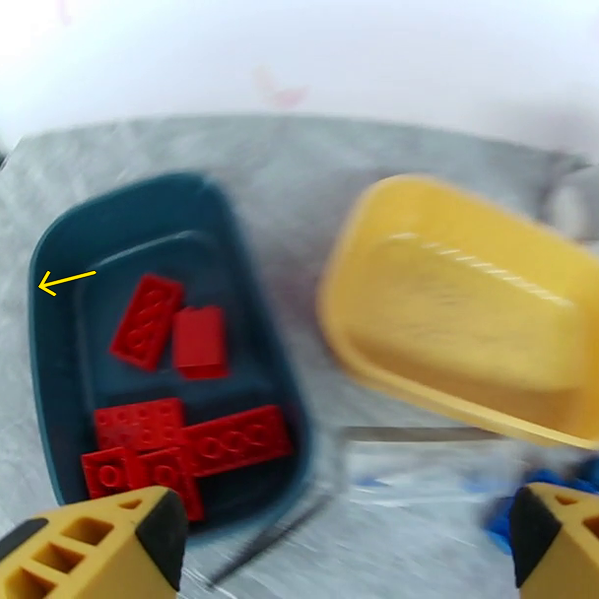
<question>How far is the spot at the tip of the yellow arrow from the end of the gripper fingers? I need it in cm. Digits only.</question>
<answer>27.0</answer>
